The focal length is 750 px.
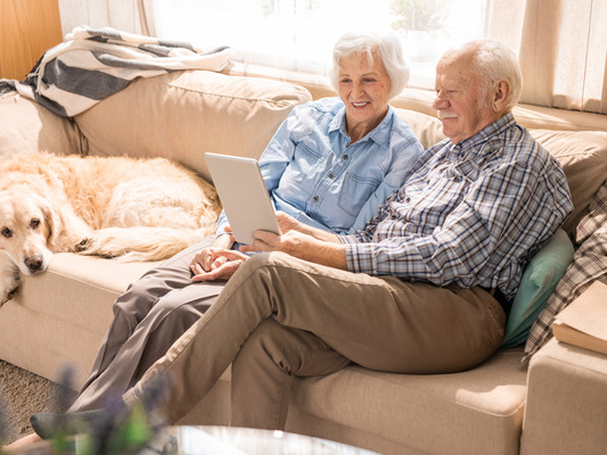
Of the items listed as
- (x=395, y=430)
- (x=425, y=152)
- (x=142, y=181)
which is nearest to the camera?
(x=395, y=430)

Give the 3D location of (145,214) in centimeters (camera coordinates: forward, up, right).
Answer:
(252, 4, -53)

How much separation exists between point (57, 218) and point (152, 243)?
34 cm

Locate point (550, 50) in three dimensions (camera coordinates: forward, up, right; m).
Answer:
(2.42, 0.57, 0.79)

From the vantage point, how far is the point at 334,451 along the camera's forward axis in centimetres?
137

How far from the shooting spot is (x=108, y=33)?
3014 mm

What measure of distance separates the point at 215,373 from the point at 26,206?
979mm

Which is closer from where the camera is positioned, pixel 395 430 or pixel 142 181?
pixel 395 430

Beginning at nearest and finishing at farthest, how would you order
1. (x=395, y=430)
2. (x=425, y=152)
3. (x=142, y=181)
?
(x=395, y=430)
(x=425, y=152)
(x=142, y=181)

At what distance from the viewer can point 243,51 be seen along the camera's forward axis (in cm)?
314

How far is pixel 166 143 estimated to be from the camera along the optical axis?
287cm

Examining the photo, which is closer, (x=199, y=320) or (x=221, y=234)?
(x=199, y=320)

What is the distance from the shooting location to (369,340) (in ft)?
5.82

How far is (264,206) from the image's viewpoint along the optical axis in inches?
76.8

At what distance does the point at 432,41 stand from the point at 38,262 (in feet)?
5.06

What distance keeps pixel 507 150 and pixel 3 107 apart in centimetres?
200

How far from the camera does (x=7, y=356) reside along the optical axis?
103 inches

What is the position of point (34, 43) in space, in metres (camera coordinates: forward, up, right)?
(3.52, 0.87, -1.27)

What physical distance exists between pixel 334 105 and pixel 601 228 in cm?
92

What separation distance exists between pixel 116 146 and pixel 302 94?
810 millimetres

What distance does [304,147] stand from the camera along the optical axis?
2358mm

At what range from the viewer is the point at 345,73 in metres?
2.23
